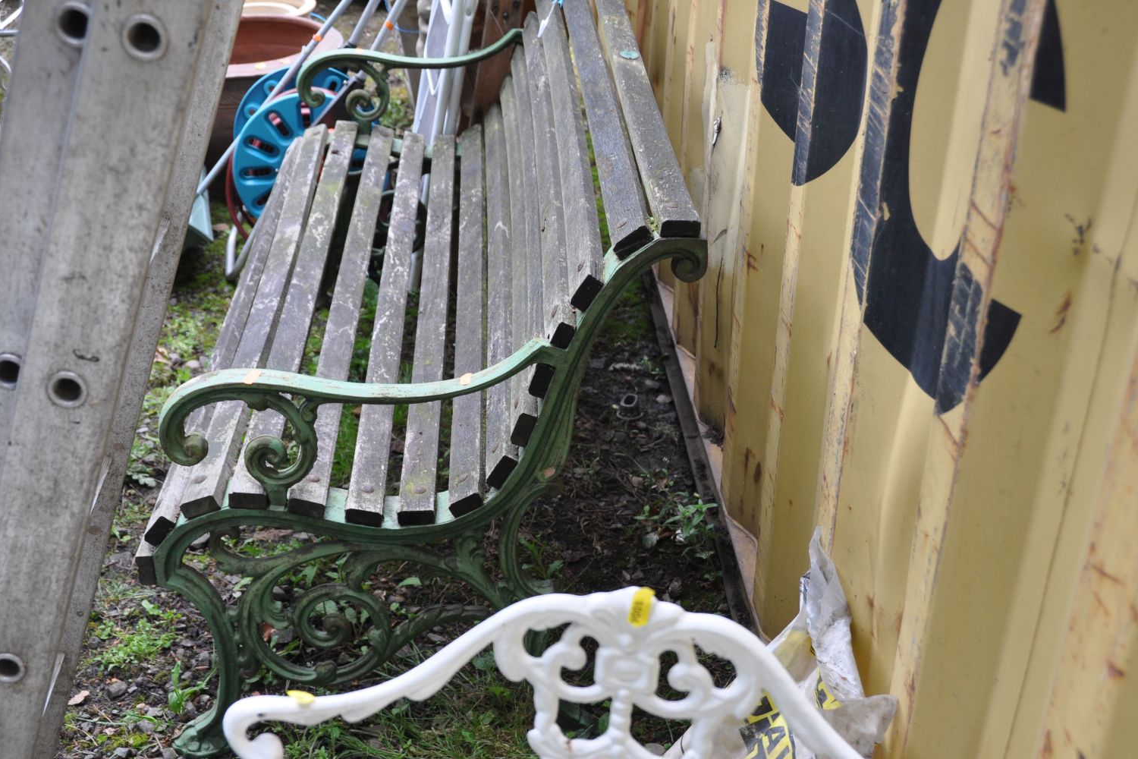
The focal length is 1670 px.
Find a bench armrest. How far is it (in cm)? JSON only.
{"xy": [306, 407], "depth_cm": 215.0}
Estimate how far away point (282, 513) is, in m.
2.20
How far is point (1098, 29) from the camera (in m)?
1.50
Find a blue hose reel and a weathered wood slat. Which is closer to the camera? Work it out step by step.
Blue hose reel: pixel (272, 132), depth: about 349.7 cm
Weathered wood slat: pixel (386, 344), depth: about 247.5 cm
Comparison: 247.5 < 349.7
Answer: weathered wood slat
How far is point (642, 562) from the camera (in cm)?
269.4
